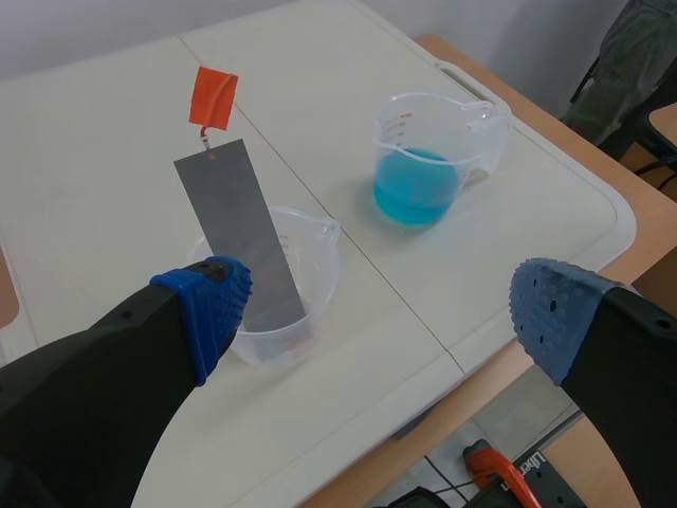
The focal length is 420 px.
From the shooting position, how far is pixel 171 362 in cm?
9.1

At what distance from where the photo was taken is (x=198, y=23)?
0.685 metres

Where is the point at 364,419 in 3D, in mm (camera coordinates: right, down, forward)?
(16, 110, 289)

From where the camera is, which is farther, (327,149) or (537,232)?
(327,149)

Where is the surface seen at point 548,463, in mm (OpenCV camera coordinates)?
(231, 225, 461)

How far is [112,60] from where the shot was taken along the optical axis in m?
0.497

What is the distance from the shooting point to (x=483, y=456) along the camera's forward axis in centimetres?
47.3

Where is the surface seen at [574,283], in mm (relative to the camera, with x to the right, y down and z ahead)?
(52, 5, 93)

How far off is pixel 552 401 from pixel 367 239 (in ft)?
3.459

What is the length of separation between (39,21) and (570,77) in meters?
1.473

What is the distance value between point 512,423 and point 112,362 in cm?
122.5

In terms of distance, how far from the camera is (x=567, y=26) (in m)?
1.159

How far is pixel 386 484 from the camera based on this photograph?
1.508 ft

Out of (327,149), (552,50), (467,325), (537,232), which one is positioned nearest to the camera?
(467,325)

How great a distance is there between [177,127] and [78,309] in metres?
0.219

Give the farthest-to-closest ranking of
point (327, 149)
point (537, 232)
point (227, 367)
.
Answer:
point (327, 149) → point (537, 232) → point (227, 367)

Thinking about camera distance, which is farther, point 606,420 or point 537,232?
point 537,232

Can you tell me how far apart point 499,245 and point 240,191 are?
240mm

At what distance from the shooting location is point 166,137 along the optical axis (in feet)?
1.415

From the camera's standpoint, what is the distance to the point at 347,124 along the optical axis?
46.1 cm

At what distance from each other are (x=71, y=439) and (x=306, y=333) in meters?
0.247

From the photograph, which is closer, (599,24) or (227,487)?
(227,487)

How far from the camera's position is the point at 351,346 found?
31.8cm
